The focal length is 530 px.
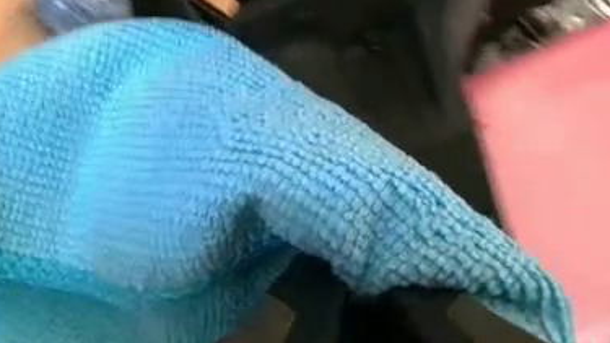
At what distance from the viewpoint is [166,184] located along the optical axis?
0.089 meters

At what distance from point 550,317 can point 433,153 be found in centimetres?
3.4

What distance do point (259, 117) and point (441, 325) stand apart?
1.64 inches

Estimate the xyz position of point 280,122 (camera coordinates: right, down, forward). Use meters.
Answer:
(-0.004, -0.008, 0.084)

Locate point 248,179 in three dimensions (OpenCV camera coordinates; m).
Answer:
(-0.009, 0.001, 0.082)

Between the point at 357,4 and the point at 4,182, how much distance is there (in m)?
0.074

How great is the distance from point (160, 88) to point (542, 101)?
0.070 m

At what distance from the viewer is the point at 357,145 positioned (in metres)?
0.080

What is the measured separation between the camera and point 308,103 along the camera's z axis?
0.087 meters

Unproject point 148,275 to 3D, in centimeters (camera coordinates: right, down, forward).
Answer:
(-2.7, 1.8, 9.3)

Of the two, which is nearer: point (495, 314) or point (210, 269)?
point (495, 314)

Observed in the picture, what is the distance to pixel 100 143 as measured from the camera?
0.098m

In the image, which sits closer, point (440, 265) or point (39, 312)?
point (440, 265)

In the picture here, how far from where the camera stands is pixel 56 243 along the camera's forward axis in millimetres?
96

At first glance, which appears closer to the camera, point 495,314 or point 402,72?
point 495,314

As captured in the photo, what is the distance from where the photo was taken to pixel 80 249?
3.77 inches

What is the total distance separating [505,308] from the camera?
7.4 cm

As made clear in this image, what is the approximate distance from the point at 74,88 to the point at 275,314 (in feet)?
0.197

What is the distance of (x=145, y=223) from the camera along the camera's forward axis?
0.091 metres

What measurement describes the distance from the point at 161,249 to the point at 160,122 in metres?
0.022

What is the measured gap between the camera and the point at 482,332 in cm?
6.4
